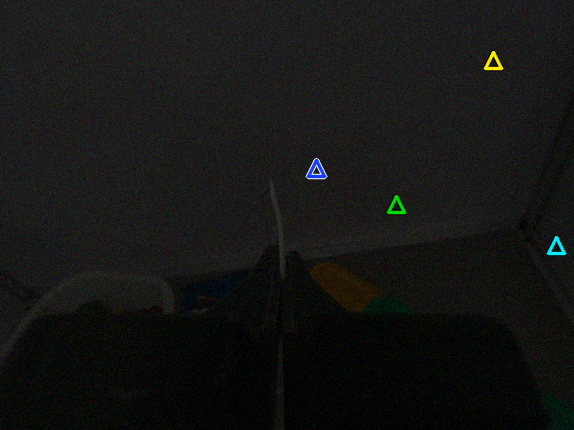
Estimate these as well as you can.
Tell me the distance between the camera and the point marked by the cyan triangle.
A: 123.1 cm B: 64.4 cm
B: 64.4 cm
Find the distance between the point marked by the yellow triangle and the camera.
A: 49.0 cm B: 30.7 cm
A: 49.0 cm
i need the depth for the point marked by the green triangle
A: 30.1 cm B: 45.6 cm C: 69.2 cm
C: 69.2 cm
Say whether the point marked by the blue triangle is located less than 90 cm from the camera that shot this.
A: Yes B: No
A: Yes
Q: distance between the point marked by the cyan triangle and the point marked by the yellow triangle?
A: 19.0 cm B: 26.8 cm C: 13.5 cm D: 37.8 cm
D: 37.8 cm
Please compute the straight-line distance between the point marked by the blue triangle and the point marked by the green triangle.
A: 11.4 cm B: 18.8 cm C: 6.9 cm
B: 18.8 cm
